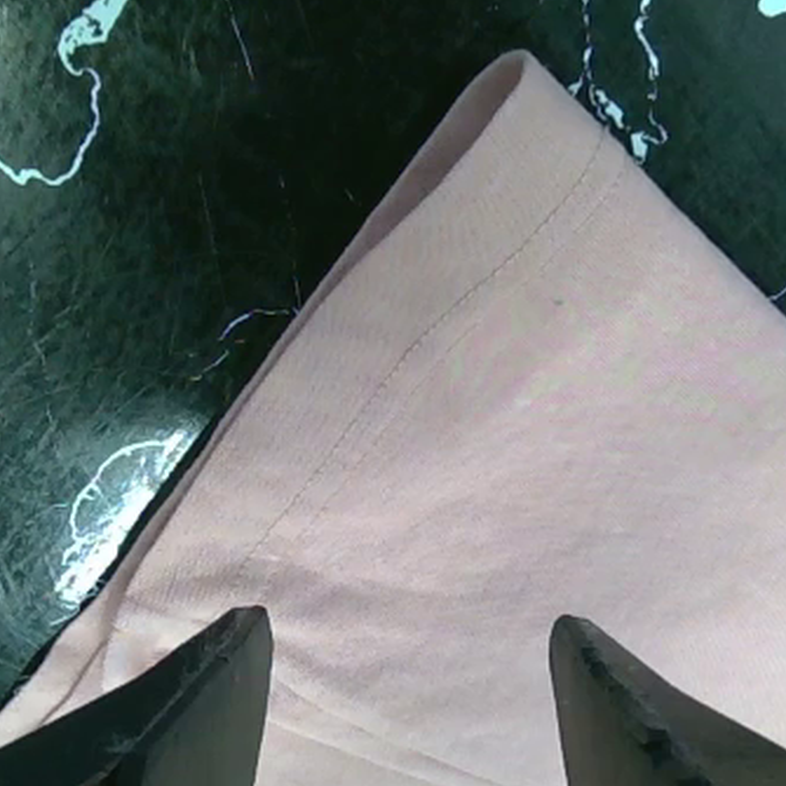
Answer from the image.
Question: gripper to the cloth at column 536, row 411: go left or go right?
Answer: The cloth is positioned to the gripper's right.

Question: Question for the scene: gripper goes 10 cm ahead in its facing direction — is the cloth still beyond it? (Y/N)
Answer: N.

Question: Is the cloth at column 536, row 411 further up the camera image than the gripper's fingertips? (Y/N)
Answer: Y.

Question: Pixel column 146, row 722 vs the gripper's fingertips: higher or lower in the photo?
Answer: In the photo, pixel column 146, row 722 appears lower than the gripper's fingertips.

